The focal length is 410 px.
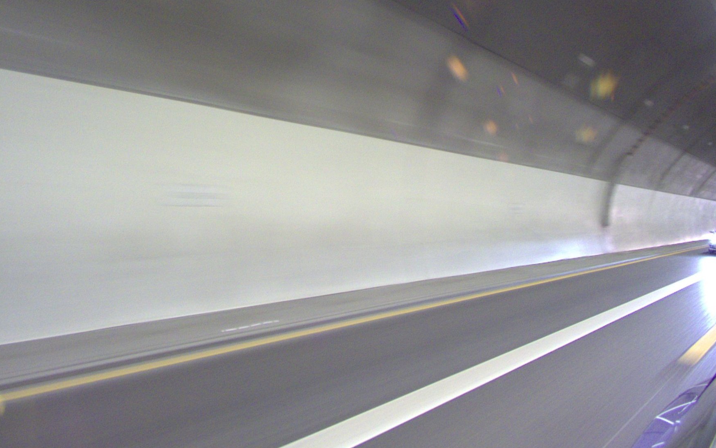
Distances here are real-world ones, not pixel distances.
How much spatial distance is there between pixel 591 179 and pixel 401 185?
36.0ft

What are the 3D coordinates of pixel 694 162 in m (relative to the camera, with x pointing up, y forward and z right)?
(3.38, 24.11, 19.25)

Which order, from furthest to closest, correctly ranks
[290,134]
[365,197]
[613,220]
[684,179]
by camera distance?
[684,179] > [613,220] > [365,197] > [290,134]

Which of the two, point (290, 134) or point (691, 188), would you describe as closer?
point (290, 134)

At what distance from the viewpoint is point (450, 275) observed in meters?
10.1

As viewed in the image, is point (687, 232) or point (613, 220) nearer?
point (613, 220)

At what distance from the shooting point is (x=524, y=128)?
11.6 meters

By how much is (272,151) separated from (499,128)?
22.0ft

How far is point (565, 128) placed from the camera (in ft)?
42.7

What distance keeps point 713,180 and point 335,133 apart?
112 ft

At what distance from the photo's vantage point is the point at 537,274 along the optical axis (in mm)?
10355

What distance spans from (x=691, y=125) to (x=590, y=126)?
9.41 metres

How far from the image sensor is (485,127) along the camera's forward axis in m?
10.5

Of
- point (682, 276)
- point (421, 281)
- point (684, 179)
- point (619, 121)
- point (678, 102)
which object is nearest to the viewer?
point (421, 281)

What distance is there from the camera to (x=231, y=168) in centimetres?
641

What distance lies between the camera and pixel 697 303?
7.43 meters

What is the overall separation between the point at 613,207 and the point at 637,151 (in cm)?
249

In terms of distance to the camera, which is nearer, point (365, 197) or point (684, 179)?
point (365, 197)

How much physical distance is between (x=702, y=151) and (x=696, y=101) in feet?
27.0

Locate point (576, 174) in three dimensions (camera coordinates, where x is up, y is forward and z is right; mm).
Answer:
(1774, 15272, 8002)

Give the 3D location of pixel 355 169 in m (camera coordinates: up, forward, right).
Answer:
(1.05, 8.20, -0.06)

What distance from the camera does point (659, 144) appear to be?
745 inches

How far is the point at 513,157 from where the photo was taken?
11987mm
